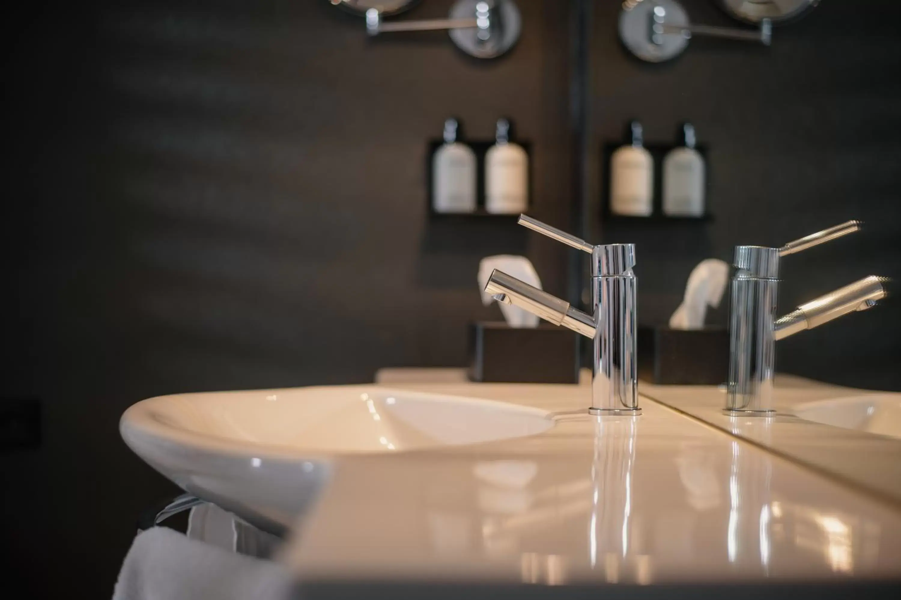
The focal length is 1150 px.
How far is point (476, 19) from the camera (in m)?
1.945
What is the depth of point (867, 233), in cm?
93.2
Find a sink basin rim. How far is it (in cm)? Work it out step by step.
Location: (169, 434)
Endpoints: (122, 434), (551, 412)
Size in the image = sqrt((551 - 122)^2 + (434 - 412)^2) = 430 px
Actual size ≈ 35.4 cm
Depth = focal length * actual size / size in the image = 1150 * 35.4 / 430 = 94.7 cm
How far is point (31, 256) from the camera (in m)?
1.960
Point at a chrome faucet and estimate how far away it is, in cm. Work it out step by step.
Location: (595, 325)
Endpoints: (524, 215), (640, 413)
Size in the image = sqrt((640 - 524)^2 + (413 - 215)^2) = 229 px
Actual size ≈ 23.7 cm
Depth = focal length * actual size / size in the image = 1150 * 23.7 / 229 = 119.0 cm
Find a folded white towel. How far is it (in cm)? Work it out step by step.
Location: (195, 572)
Endpoints: (123, 565), (291, 581)
Size in the image = sqrt((291 - 123)^2 + (581 - 565)^2) = 169 px
Actual size ≈ 14.3 cm
Depth = focal length * actual size / size in the image = 1150 * 14.3 / 169 = 97.3 cm
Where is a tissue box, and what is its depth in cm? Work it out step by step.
Location: (523, 354)
Endpoints: (471, 351), (577, 357)
Size in the image = sqrt((577 - 471)^2 + (357 - 351)^2) = 106 px
Actual size ≈ 14.6 cm
Depth = focal length * actual size / size in the image = 1150 * 14.6 / 106 = 158.4 cm
